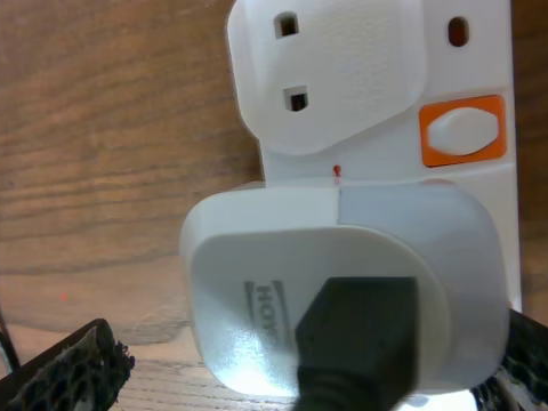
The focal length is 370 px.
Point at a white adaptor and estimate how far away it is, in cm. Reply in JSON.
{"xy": [375, 78], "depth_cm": 8.9}
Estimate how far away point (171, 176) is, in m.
0.144
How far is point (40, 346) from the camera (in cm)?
18.5
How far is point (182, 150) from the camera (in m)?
0.140
